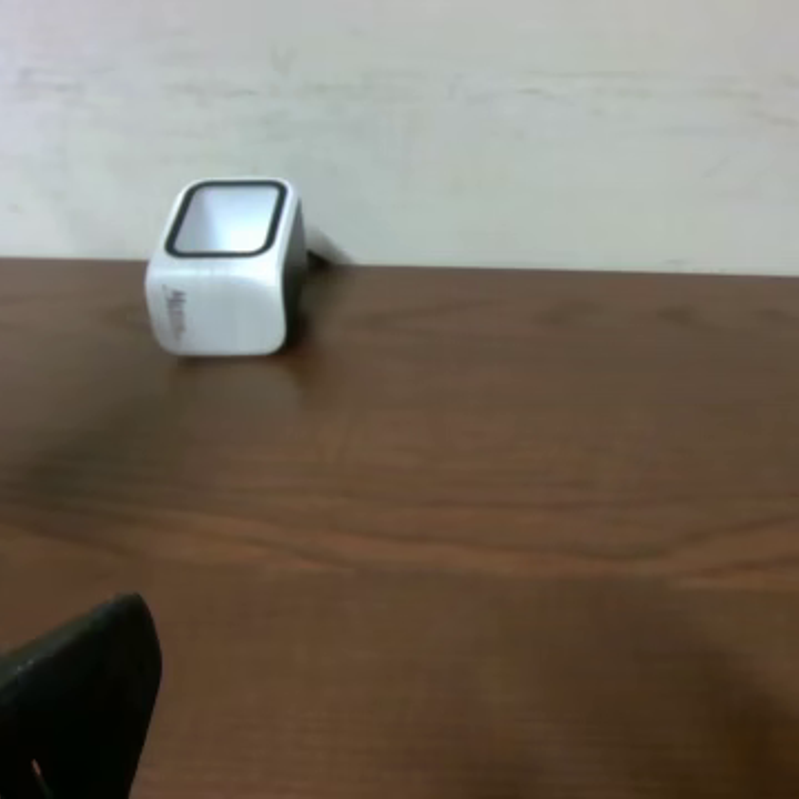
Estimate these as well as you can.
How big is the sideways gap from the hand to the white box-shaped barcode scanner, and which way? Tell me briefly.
My estimate is 0.178 metres to the left.
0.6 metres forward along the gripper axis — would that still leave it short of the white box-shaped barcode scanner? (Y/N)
N
